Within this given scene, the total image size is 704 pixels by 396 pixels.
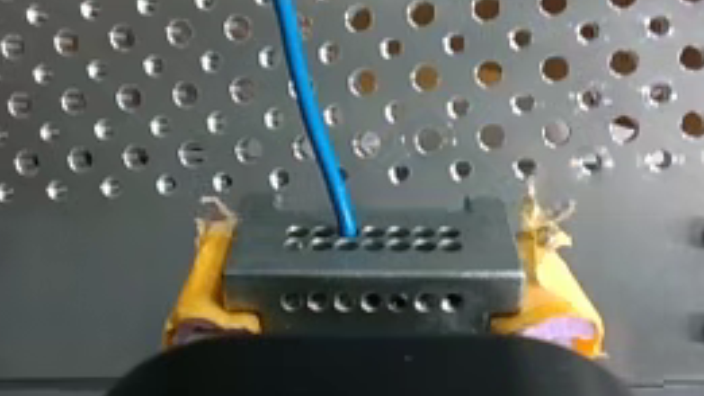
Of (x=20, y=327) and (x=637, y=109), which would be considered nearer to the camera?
(x=637, y=109)

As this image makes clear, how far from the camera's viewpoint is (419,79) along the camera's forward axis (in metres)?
0.27

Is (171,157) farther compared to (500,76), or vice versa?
(171,157)

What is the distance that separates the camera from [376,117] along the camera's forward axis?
271 mm

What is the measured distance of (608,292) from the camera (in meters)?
0.26

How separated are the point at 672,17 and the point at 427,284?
0.569 feet

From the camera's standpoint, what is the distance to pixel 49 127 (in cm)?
29.7

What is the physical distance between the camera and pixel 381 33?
26.8 centimetres

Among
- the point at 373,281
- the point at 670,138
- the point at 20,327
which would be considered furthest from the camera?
the point at 20,327

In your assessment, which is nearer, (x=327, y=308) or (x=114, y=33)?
(x=327, y=308)

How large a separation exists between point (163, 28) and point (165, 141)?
3.9 centimetres

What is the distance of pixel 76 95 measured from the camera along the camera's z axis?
292 mm

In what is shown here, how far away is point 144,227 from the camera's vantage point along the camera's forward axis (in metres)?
0.29

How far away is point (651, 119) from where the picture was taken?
254 mm

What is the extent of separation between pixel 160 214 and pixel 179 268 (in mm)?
20

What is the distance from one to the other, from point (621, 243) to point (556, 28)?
7.2cm

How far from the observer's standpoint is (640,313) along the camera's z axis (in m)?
0.26

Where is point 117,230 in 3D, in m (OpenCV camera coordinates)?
(-0.084, 0.012, 0.293)

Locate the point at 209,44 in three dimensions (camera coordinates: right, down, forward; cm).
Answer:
(-4.9, -5.2, 28.0)

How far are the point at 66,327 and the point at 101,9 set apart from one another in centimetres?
11.5

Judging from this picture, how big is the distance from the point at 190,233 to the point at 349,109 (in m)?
0.07

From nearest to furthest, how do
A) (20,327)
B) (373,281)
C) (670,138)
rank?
(373,281) → (670,138) → (20,327)

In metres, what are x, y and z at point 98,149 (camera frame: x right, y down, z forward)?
(-0.090, -0.017, 0.291)
